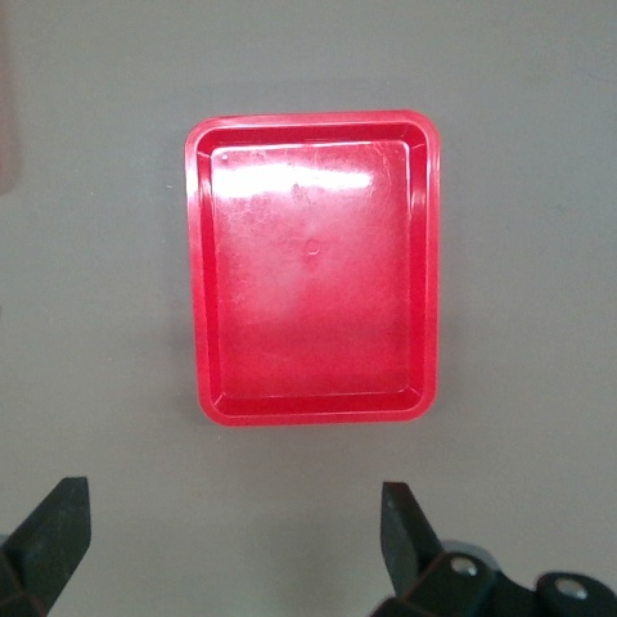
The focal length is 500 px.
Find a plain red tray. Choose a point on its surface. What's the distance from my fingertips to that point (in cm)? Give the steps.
Where the fingertips would meet: pixel (240, 491), depth ≈ 16.4 cm
Plain red tray: pixel (311, 266), depth ≈ 56.0 cm
Forward = object depth − fingertip depth = 56.0 − 16.4 = 39.6 cm
Right of the fingertips ≈ 5.4 cm
Down from the fingertips ≈ -10.9 cm
Distance = √(forward² + right² + down²) = √(39.6² + 5.4² + (-10.9)²) = 41.4 cm
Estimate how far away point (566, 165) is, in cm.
54.2
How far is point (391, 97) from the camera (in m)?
0.53
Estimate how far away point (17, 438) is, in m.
0.60
